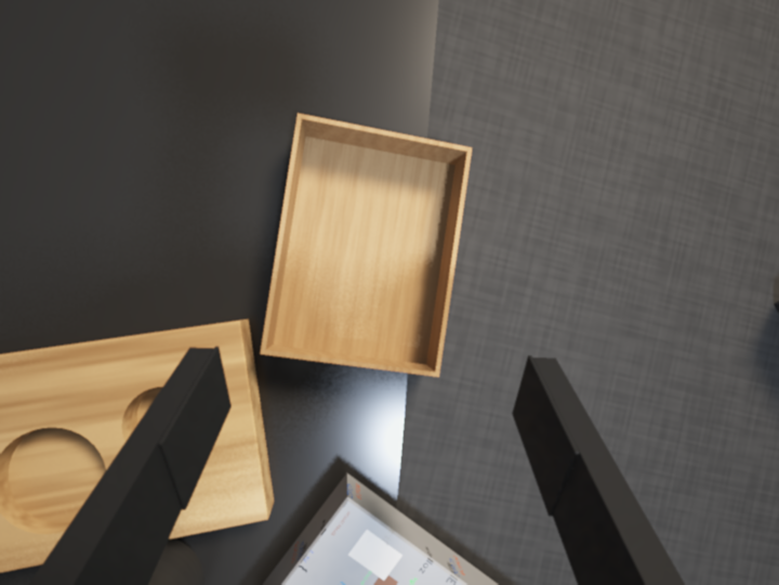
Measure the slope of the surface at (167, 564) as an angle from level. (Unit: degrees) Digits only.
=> 90
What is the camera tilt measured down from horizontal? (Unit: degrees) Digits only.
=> 83
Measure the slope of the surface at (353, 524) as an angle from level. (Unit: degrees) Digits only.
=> 0
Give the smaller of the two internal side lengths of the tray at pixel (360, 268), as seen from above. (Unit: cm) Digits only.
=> 6.5
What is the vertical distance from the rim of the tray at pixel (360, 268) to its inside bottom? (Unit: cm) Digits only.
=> 1.7
